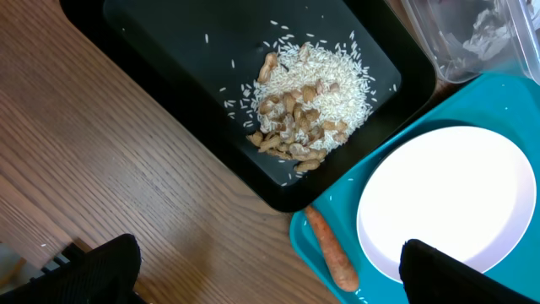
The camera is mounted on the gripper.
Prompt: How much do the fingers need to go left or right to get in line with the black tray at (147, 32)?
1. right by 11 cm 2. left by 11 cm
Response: 2. left by 11 cm

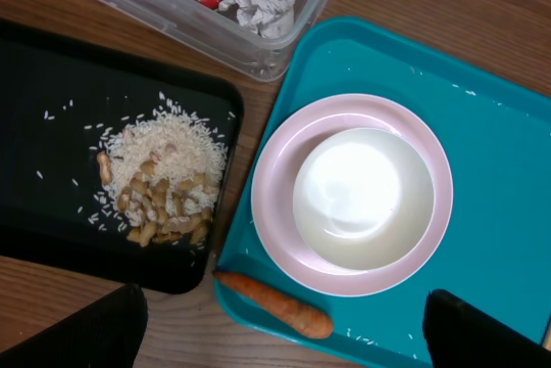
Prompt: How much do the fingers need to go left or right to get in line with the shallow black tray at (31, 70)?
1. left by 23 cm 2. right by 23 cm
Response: 1. left by 23 cm

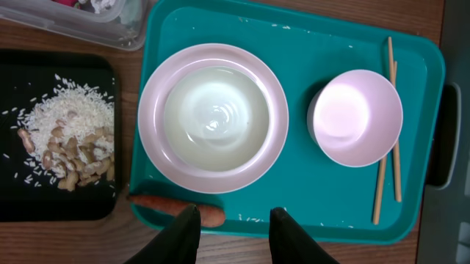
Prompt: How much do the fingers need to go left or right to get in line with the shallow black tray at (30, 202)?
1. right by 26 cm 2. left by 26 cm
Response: 2. left by 26 cm

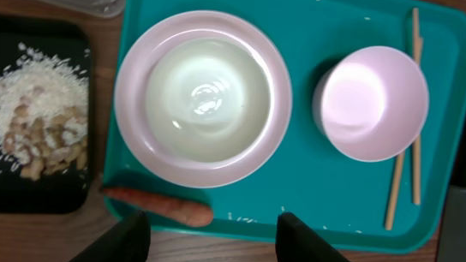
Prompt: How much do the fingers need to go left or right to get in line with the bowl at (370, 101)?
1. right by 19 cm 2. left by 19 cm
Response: 1. right by 19 cm

